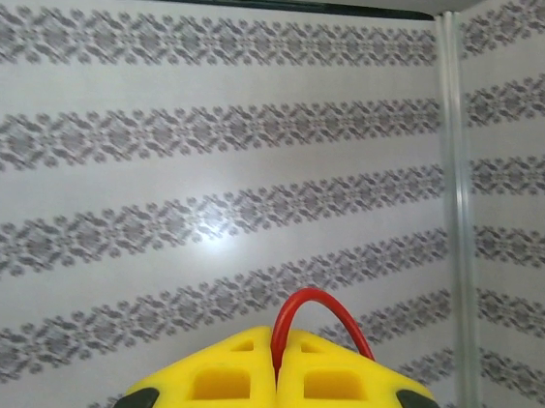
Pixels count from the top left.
### Depth order question: does the point at x=439, y=237 come after the point at x=264, y=181 going away from the camera? Format: JSON
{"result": true}

### Is the point at x=303, y=155 farther from the camera than the point at x=93, y=126, or is it the other way around? Format: JSON
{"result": "point at x=303, y=155"}

### If I'm looking through this camera, how far away is the point at x=421, y=138 in centimeters? Format: JSON
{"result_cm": 76.6}

### Pick the nearer of the point at x=321, y=381 and the point at x=25, y=290. Format: JSON
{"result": "point at x=321, y=381"}

### How distant is the point at x=264, y=181 from the point at x=25, y=290 in centimeters? Format: JSON
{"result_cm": 37.1}

